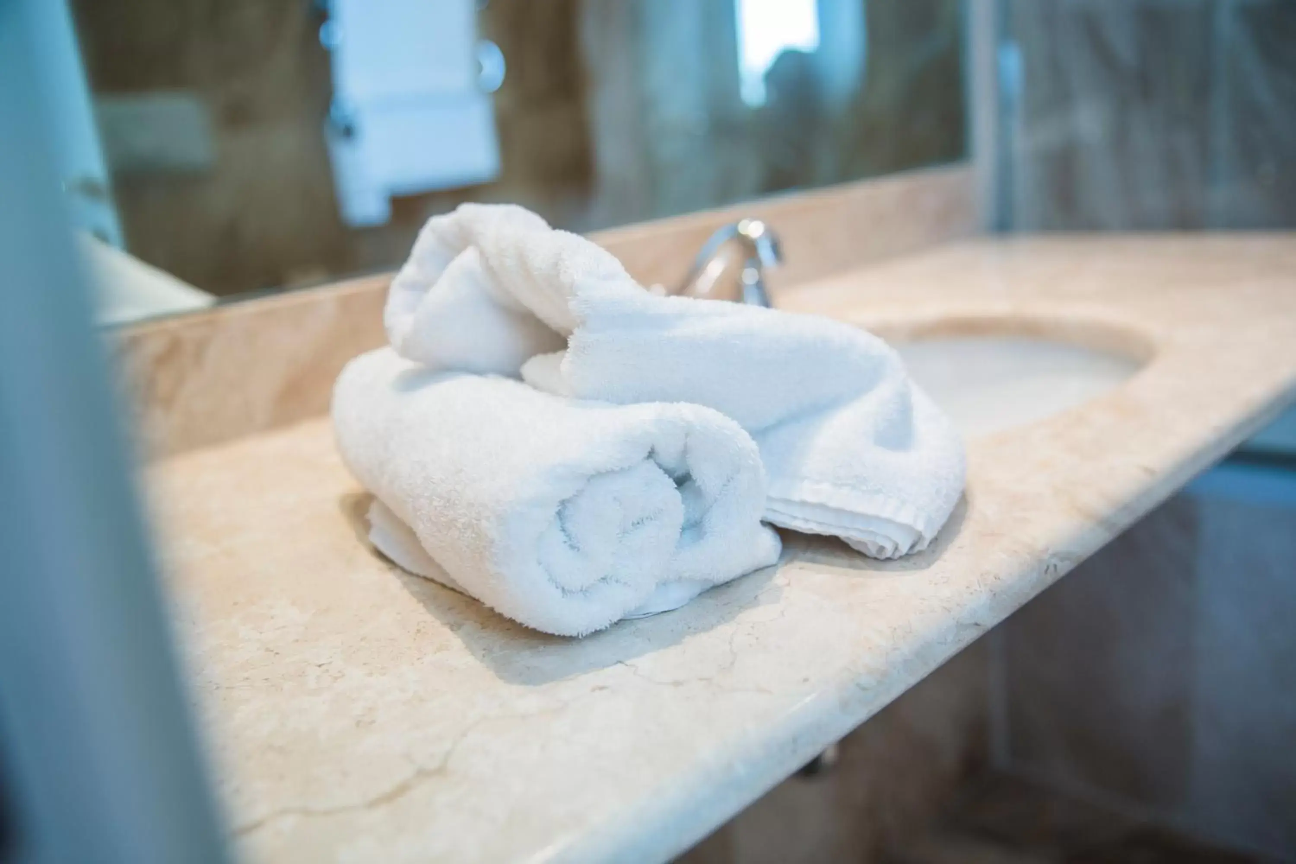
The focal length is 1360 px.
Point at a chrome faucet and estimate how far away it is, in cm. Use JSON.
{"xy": [752, 261], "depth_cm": 103.8}
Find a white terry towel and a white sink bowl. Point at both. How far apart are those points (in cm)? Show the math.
White terry towel: at (688, 357), depth ≈ 66.4 cm
White sink bowl: at (1015, 370), depth ≈ 113.1 cm
Difference in the image plane ≈ 28.6 cm
Depth difference = 113.1 − 66.4 = 46.7 cm
Straight-line distance = √(difference in the image plane² + depth difference²) = √(28.6² + 46.7²) = 54.8 cm
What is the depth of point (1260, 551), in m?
1.20
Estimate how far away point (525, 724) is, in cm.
58.2
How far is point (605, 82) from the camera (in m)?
1.50
